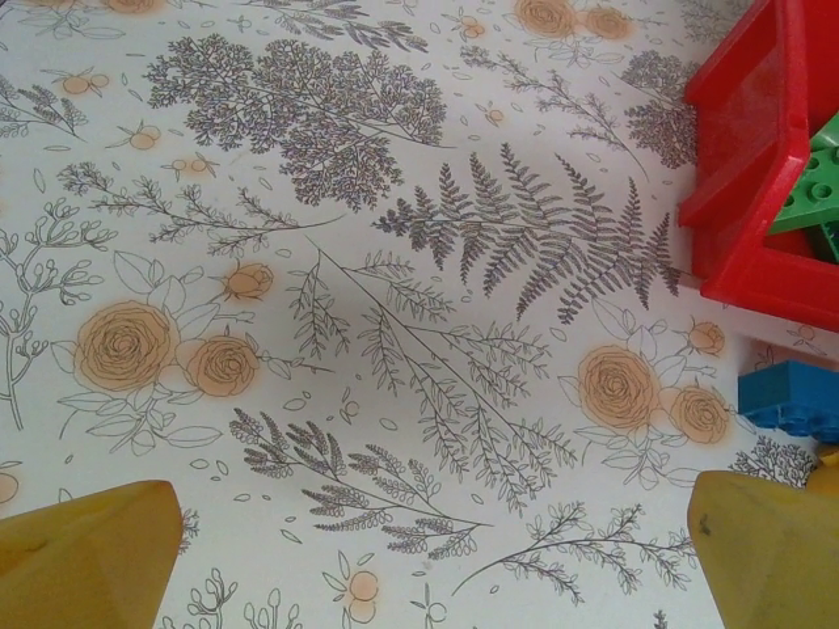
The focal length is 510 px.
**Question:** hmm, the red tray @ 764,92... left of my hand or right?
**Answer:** Right

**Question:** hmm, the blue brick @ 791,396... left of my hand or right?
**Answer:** Right

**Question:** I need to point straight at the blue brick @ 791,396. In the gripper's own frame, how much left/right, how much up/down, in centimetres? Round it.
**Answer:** Right by 15 centimetres and down by 5 centimetres

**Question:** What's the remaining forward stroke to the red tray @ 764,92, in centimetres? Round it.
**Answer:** Roughly 19 centimetres

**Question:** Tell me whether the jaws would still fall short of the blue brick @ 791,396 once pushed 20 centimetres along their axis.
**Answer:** No

